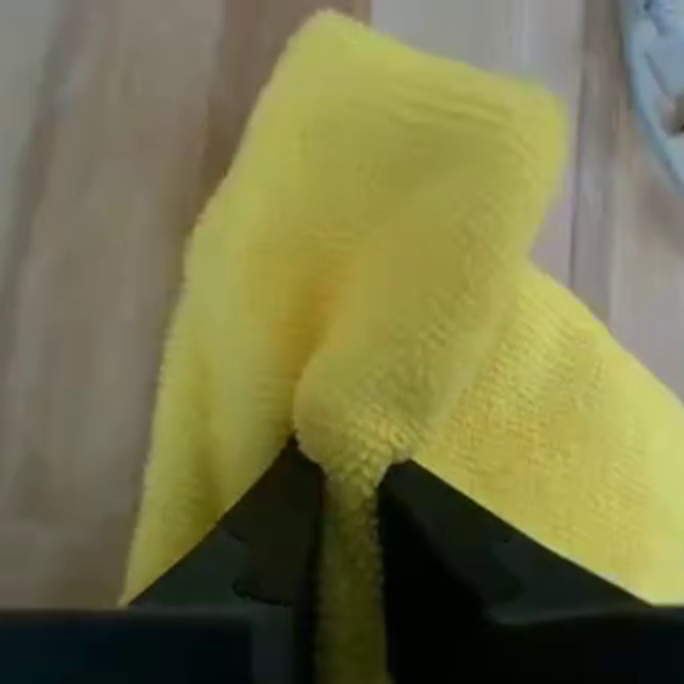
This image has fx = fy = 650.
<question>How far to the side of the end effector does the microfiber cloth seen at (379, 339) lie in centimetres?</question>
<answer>Right: 0.3 centimetres.</answer>
